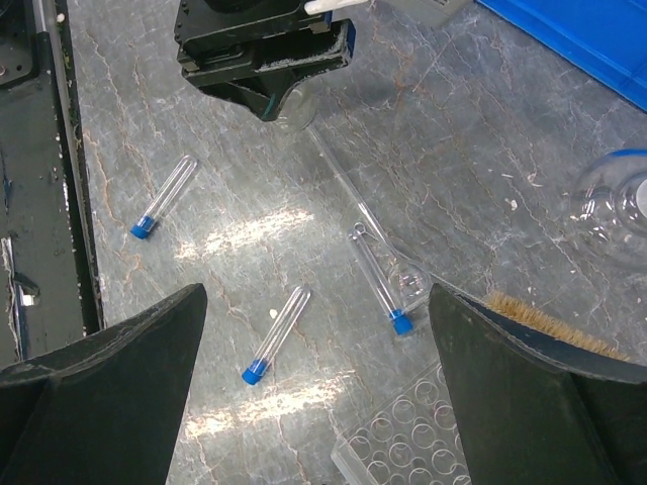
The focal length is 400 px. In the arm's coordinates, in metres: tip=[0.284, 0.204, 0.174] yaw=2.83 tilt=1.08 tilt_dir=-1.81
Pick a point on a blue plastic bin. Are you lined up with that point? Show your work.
Blue plastic bin: at (598, 34)
Where the gripper would land if it went straight down: (349, 313)
Offset right in the image ~ 0.183 m
Offset up in the image ~ 0.187 m
Image right, in the arm's axes = (cos(yaw), sin(yaw)) = (cos(2.83), sin(2.83)) = (-0.952, 0.307)
Image up, in the arm's axes = (-sin(yaw), cos(yaw)) = (-0.307, -0.952)
Move = offset right * image right + offset up * image up = 0.183 * (-0.952, 0.307) + 0.187 * (-0.307, -0.952) = (-0.232, -0.122) m
Target = tip + move = (0.284, 0.204) + (-0.232, -0.122) = (0.052, 0.082) m
Distance to move = sqrt((-0.232)**2 + (-0.122)**2) = 0.262 m
Lined up (within 0.02 m)? 0.262 >= 0.02, so no
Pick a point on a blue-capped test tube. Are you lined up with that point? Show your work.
Blue-capped test tube: at (180, 176)
Where the gripper would land if it went straight down: (349, 313)
Offset right in the image ~ -0.146 m
Offset up in the image ~ 0.122 m
Image right, in the arm's axes = (cos(yaw), sin(yaw)) = (cos(2.83), sin(2.83)) = (-0.952, 0.307)
Image up, in the arm's axes = (-sin(yaw), cos(yaw)) = (-0.307, -0.952)
Move = offset right * image right + offset up * image up = -0.146 * (-0.952, 0.307) + 0.122 * (-0.307, -0.952) = (0.102, -0.161) m
Target = tip + move = (0.284, 0.204) + (0.102, -0.161) = (0.386, 0.043) m
Distance to move = sqrt(0.102**2 + (-0.161)**2) = 0.191 m
Lined up (within 0.02 m)? 0.191 >= 0.02, so no
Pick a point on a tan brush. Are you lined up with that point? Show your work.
Tan brush: at (513, 308)
Where the gripper would land if it went straight down: (349, 313)
Offset right in the image ~ 0.114 m
Offset up in the image ~ 0.000 m
Image right, in the arm's axes = (cos(yaw), sin(yaw)) = (cos(2.83), sin(2.83)) = (-0.952, 0.307)
Image up, in the arm's axes = (-sin(yaw), cos(yaw)) = (-0.307, -0.952)
Move = offset right * image right + offset up * image up = 0.114 * (-0.952, 0.307) + 0.000 * (-0.307, -0.952) = (-0.109, 0.035) m
Target = tip + move = (0.284, 0.204) + (-0.109, 0.035) = (0.175, 0.239) m
Distance to move = sqrt((-0.109)**2 + 0.035**2) = 0.114 m
Lined up (within 0.02 m)? 0.114 >= 0.02, so no
